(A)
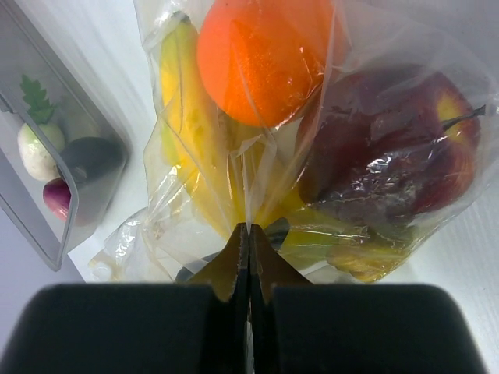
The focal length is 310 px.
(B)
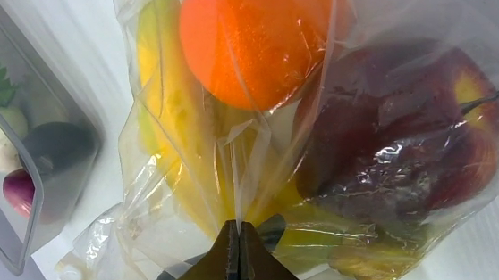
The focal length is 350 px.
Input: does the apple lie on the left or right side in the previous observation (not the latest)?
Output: Right.
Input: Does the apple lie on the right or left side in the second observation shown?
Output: Right.
